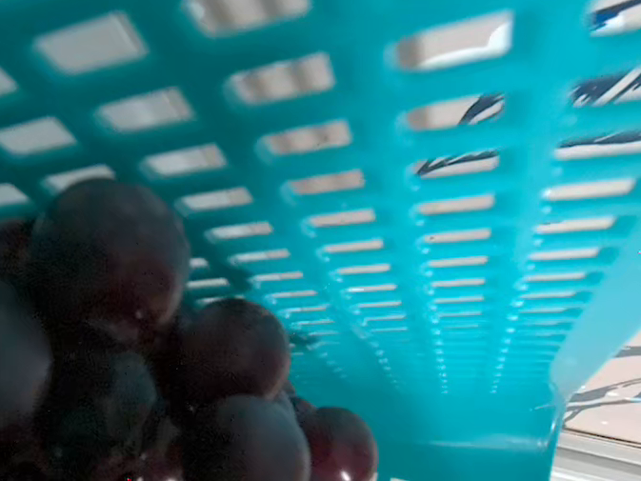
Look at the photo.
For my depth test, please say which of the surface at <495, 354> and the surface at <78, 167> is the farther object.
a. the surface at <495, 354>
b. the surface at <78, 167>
a
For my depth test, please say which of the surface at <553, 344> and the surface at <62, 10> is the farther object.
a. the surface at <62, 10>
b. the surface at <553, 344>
b
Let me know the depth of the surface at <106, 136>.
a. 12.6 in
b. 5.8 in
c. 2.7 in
c
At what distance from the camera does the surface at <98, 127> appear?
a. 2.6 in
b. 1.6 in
a
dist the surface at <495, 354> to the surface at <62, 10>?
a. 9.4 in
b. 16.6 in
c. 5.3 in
c
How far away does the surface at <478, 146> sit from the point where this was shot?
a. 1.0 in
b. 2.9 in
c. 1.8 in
b
